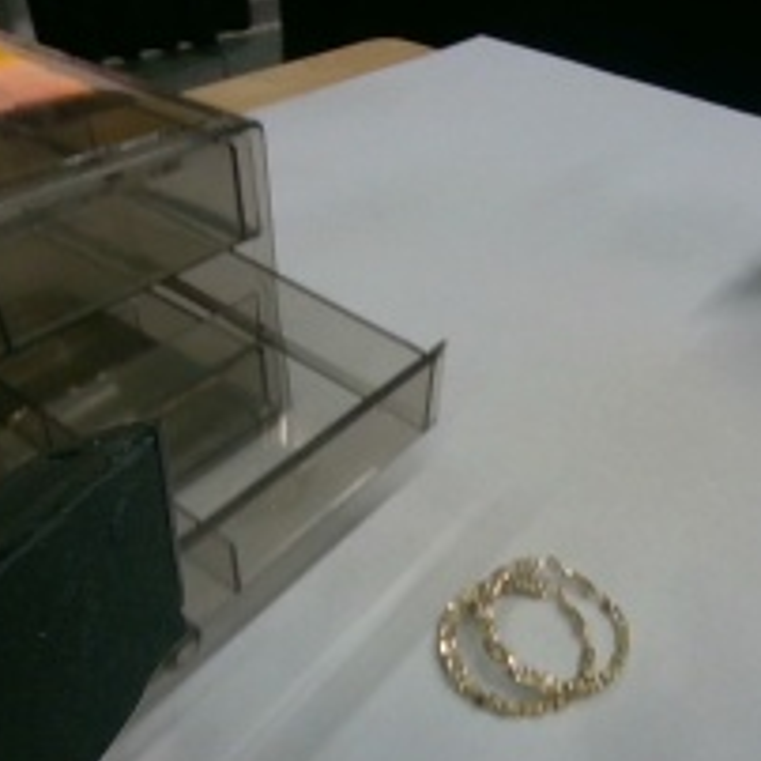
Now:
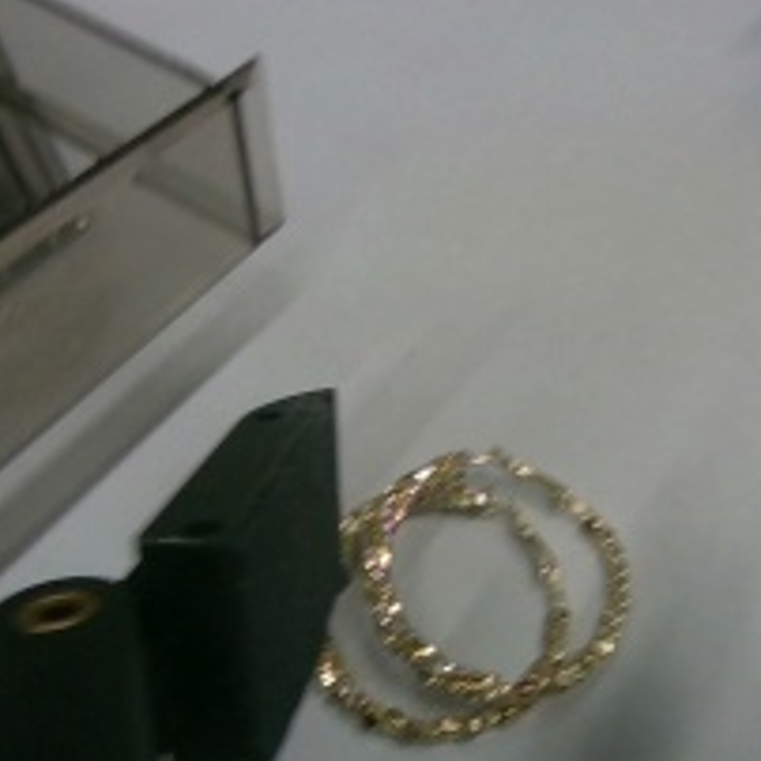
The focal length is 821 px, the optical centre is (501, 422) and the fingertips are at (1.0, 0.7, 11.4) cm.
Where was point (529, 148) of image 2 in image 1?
[566, 380]
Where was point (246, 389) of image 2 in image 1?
[397, 520]
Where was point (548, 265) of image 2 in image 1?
[579, 454]
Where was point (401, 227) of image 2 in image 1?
[487, 430]
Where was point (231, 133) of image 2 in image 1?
[427, 380]
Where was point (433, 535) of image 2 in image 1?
[513, 606]
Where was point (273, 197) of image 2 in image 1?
[435, 412]
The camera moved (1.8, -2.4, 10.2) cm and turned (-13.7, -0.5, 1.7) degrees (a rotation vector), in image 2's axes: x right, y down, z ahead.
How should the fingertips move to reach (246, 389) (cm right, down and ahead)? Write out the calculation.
Same point in image 1: (397, 520)
Lens distortion: small
Without the rotation = (397, 520) rotated by (13.7, 0.5, -1.7) degrees = (404, 326)
Shift in x = 404 - 246 = 158 px
Pixels from centre = 404 - 501 = -97 px
Depth = (focal length · move right - pixels from centre · move ahead) / shift = (821 · 1.8 - (-97) · 10.2) / 158 = (1477.8 - (-989.4)) / 158 = 2467.2 / 158 = 15.6 cm
Right of the camera = (x - centre x) · depth / focal length = (246 - 501) · 15.6 / 821 = -4.8 cm
Down from the camera = (y - centre y) · depth / focal length = (389 - 422) · 15.6 / 821 = -0.6 cm
Offset = (right, down, depth) - fingertips = (-4.8, -0.6, 15.6) - (1.0, 0.7, 11.4) = (-5.8, -1.3, 4.2) cm
Between the fingers? no
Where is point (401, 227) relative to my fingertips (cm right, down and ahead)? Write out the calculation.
Same point in image 1: (487, 430)
Lens distortion: small
Without the rotation = (487, 430) rotated by (13.7, 0.5, -1.7) degrees = (491, 231)
Shift in x = 491 - 401 = 90 px
Pixels from centre = 491 - 501 = -10 px
Depth = (focal length · move right - pixels from centre · move ahead) / shift = (821 · 1.8 - (-10) · 10.2) / 90 = (1477.8 - (-102)) / 90 = 1579.8 / 90 = 17.6 cm
Right of the camera = (x - centre x) · depth / focal length = (401 - 501) · 17.6 / 821 = -2.1 cm
Down from the camera = (y - centre y) · depth / focal length = (227 - 422) · 17.6 / 821 = -4.2 cm
Offset = (right, down, depth) - fingertips = (-2.1, -4.2, 17.6) - (1.0, 0.7, 11.4) = (-3.1, -4.9, 6.2) cm
Between the fingers? no
